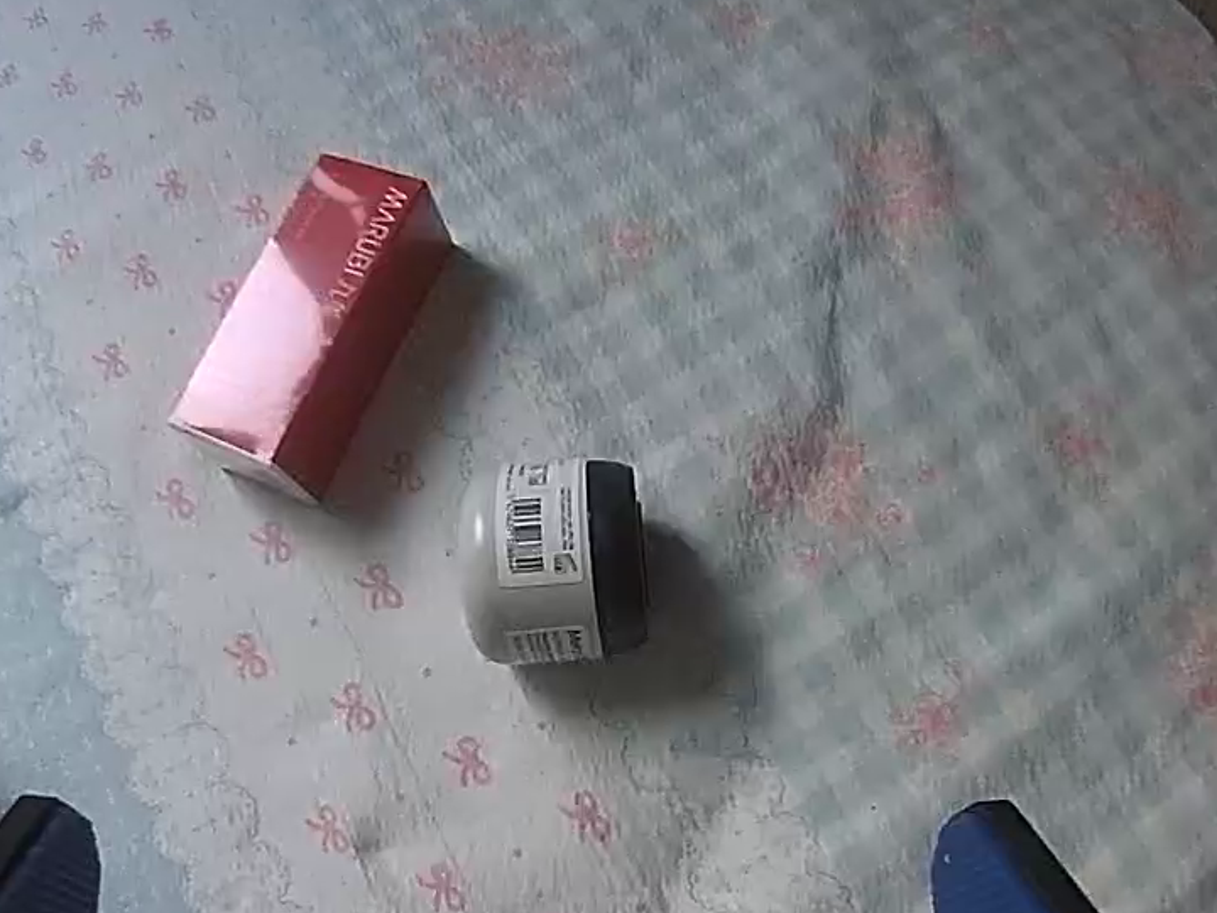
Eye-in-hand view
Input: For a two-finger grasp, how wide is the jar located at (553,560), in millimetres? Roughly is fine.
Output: 41 millimetres
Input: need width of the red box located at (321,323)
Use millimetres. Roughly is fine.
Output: 57 millimetres
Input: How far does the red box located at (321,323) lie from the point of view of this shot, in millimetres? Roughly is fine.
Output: 308 millimetres
